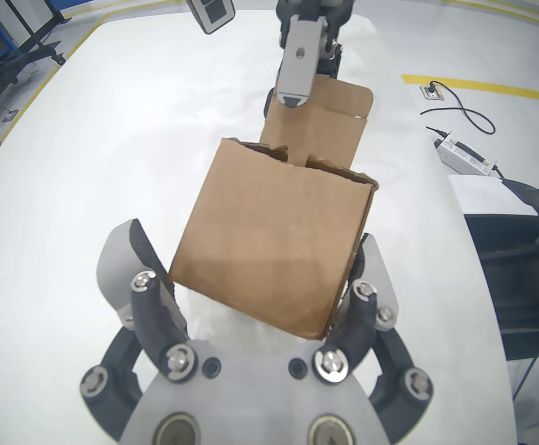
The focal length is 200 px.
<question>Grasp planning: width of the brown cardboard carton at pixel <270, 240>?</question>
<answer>Approx. 0.085 m</answer>
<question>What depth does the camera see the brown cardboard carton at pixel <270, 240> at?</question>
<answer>Approx. 0.101 m</answer>
